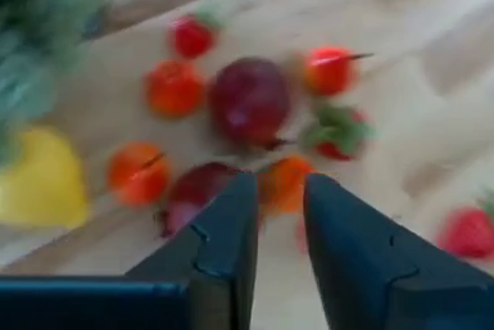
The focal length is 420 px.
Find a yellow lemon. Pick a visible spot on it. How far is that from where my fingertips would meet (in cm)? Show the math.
Where the fingertips would meet: at (278, 193), depth ≈ 11.0 cm
Yellow lemon: at (27, 194), depth ≈ 18.5 cm
Ahead = object depth − fingertip depth = 18.5 − 11.0 = 7.5 cm
Right of the fingertips ≈ -10.5 cm
Down from the fingertips ≈ 1.4 cm
Straight-line distance = √(ahead² + right² + down²) = √(7.5² + (-10.5)² + 1.4²) = 13.0 cm
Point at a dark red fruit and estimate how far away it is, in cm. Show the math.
Location: (250, 95)
Edges: (243, 144), (257, 58)
Size in pixels = √((257 − 243)² + (144 − 58)²) = 87 px
True size ≈ 4.7 cm
Depth = focal length × true size ÷ size in pixels = 420 × 4.7 ÷ 87 = 22.7 cm
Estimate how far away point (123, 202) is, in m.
0.230
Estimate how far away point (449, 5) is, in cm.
32.5
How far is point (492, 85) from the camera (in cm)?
32.3
